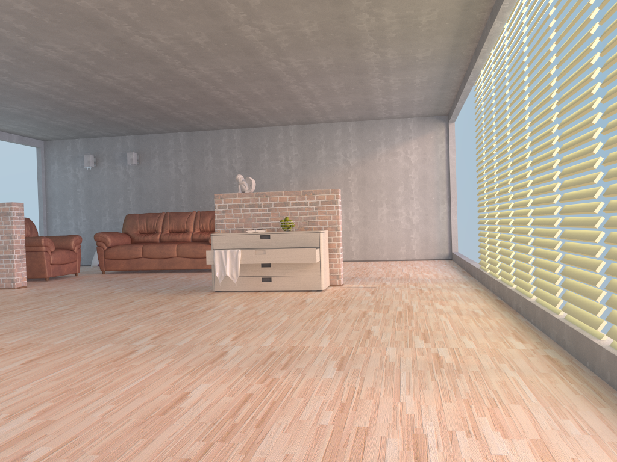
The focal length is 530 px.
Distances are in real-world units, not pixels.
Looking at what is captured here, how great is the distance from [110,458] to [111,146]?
9.45 meters

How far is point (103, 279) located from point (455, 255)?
5263 mm

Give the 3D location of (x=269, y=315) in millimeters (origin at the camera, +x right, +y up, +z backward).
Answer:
(-298, -640, -4037)

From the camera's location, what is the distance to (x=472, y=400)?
6.56 feet

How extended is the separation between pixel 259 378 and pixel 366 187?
7218mm

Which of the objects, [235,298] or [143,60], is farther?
[143,60]

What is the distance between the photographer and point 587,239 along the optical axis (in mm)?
2420

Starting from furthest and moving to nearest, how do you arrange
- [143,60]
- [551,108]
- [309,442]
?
[143,60] > [551,108] > [309,442]

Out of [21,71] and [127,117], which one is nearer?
[21,71]

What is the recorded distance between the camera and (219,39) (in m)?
5.09

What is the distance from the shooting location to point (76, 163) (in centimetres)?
1032

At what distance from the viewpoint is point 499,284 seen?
179 inches

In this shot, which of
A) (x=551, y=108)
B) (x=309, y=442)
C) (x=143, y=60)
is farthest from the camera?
(x=143, y=60)

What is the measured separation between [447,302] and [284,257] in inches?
64.2

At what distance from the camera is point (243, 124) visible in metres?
9.33

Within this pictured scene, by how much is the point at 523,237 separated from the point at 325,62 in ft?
10.3

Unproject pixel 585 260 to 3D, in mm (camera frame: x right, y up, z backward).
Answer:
(1299, -140, -2506)

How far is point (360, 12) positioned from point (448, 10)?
756 millimetres

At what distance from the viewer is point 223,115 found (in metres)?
8.53

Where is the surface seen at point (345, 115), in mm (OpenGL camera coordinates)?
(615, 1915, -8869)

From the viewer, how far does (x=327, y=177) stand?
9.47 m

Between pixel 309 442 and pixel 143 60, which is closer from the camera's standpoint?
pixel 309 442

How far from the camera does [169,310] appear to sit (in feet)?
14.5
